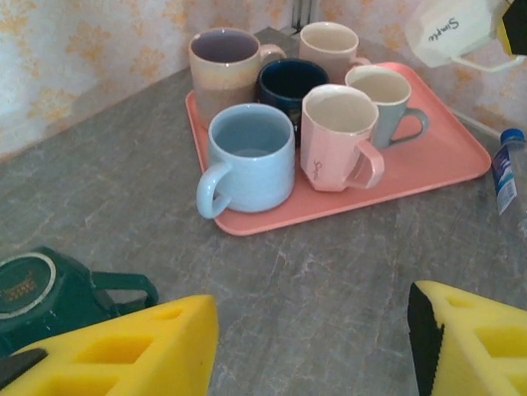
Input: Which side of the white mug at 456,21, right or left in the camera view, faces away from the handle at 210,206?
Output: Right
Input: If the dark green mug at 47,295 is ranked as less distant from the camera than the handle, is that ranking correct or wrong?
Output: Correct
Input: If the dark green mug at 47,295 and the handle swapped places, on which side of the dark green mug at 47,295 would the handle then be in the image, right or left?
Output: Left
Input: To slide the dark green mug at 47,295 toward the white mug at 456,21, which way should I push it, left or right, from the camera's view?
Output: Right
